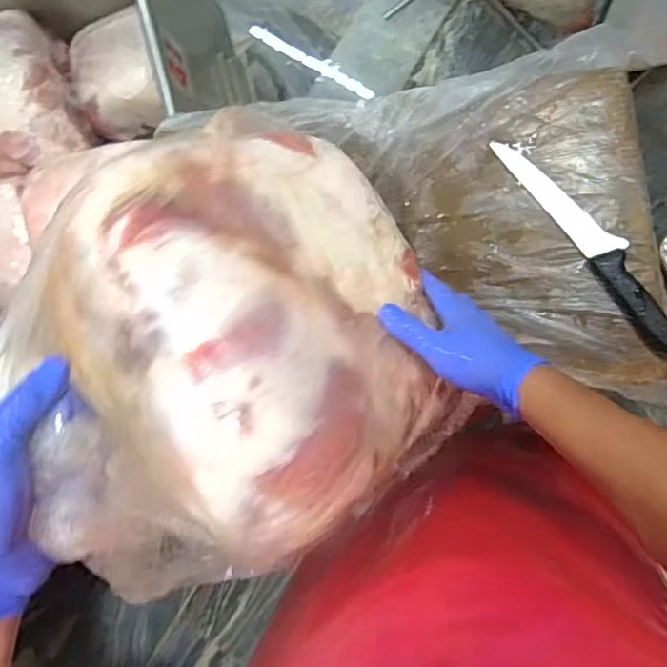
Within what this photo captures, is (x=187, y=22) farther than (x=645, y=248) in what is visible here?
Yes

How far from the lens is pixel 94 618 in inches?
63.85

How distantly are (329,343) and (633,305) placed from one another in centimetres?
34.9

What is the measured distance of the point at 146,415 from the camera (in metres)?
0.477

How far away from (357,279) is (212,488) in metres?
0.199

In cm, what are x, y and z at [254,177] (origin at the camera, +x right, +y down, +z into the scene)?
(-6.3, -13.5, 50.4)

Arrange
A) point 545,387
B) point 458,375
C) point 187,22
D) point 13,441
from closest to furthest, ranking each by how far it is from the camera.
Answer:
point 13,441 < point 545,387 < point 458,375 < point 187,22

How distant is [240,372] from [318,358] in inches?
2.46

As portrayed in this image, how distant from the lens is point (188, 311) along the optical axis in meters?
0.446

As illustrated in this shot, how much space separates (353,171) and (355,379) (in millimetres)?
219

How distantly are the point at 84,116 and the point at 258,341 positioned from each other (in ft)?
3.334

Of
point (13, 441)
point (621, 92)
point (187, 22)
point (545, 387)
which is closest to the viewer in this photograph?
point (13, 441)

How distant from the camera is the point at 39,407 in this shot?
38.4 centimetres

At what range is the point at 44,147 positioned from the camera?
1.145m

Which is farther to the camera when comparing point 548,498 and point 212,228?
point 548,498

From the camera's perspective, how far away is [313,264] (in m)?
0.506

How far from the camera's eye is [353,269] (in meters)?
0.532

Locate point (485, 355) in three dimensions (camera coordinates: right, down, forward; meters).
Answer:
(0.130, 0.016, 0.491)

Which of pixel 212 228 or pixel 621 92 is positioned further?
pixel 621 92

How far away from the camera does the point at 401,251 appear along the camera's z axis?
1.916ft

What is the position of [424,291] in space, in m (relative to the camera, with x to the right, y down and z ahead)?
(0.094, -0.046, 0.583)

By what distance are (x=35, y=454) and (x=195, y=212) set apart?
0.614ft

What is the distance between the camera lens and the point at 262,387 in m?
0.452
